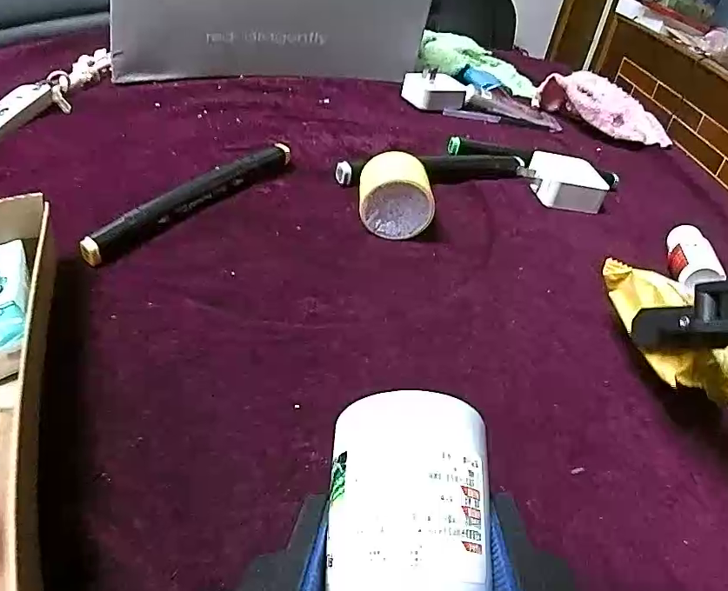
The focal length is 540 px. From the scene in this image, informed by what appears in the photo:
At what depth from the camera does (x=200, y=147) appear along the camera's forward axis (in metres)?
0.351

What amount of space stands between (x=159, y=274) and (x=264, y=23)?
0.963ft

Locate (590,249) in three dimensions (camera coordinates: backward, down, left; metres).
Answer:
(-0.330, -0.034, -0.148)

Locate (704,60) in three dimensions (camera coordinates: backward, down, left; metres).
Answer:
(-0.942, -0.567, -0.739)

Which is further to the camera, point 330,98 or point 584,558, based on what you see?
point 330,98

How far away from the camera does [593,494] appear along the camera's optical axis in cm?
18.7

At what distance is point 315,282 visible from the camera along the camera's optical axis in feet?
0.852

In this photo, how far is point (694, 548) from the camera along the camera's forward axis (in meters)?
0.170

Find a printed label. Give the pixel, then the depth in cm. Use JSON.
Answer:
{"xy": [410, 529], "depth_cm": 8.6}

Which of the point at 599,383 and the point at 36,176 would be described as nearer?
the point at 599,383

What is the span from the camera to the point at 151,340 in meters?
0.215

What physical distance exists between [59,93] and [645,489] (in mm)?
502

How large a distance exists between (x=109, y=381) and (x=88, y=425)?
0.072 feet

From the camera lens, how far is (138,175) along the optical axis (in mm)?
316

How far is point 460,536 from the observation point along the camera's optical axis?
88mm

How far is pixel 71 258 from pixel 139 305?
0.059 metres

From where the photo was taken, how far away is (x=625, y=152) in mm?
496

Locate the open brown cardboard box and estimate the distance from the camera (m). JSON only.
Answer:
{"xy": [40, 346], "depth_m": 0.185}

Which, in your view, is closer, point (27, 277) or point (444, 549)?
point (444, 549)
